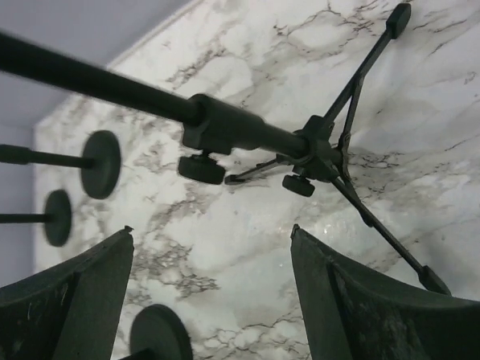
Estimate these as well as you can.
Input: How deep is the shock-mount stand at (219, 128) relative to the fingertips, in the gripper's pointing direction in inches? Roughly is fine. Tell me briefly.
Output: Estimated 1 inch.
